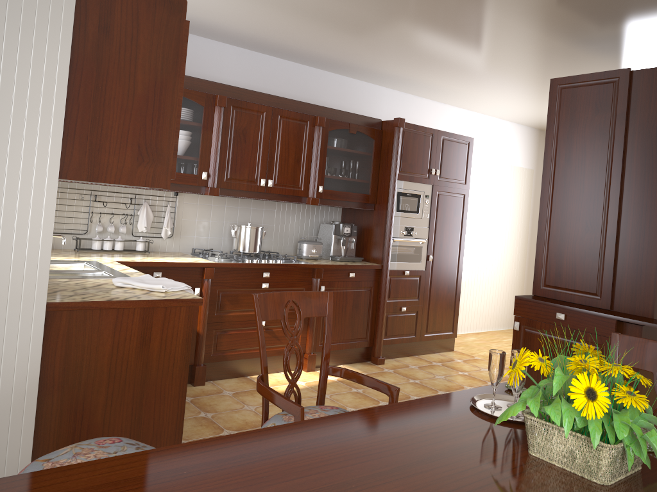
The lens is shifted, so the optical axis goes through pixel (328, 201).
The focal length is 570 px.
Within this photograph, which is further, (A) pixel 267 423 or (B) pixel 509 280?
(B) pixel 509 280

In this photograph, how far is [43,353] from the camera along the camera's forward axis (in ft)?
6.65

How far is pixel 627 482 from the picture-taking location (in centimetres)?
110

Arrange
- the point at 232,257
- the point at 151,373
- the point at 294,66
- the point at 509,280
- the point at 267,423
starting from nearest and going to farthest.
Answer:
the point at 267,423 → the point at 151,373 → the point at 232,257 → the point at 294,66 → the point at 509,280

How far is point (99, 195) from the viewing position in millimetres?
3845

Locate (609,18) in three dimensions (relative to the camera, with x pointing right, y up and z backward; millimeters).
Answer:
(1581, 1026, -3195)

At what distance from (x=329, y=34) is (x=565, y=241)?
2070 millimetres

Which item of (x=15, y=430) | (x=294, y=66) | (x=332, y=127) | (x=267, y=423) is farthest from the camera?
(x=294, y=66)

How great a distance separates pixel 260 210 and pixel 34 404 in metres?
2.81

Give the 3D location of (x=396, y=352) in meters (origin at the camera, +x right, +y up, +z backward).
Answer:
(0.59, -1.31, -4.89)

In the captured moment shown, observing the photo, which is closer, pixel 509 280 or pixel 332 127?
pixel 332 127

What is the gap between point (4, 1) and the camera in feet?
5.68

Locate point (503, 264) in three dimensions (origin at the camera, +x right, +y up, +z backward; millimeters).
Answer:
(2069, -750, -6686)

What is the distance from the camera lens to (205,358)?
3.78m

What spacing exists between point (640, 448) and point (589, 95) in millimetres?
2796

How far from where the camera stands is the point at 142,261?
345 cm

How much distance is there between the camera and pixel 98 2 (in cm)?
211

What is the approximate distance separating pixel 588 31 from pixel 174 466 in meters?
3.38

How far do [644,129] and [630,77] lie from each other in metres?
0.32

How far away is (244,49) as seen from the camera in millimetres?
4500

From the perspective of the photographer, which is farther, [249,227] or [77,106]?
[249,227]

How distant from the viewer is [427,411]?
1.41 meters

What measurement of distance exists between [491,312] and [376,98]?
116 inches
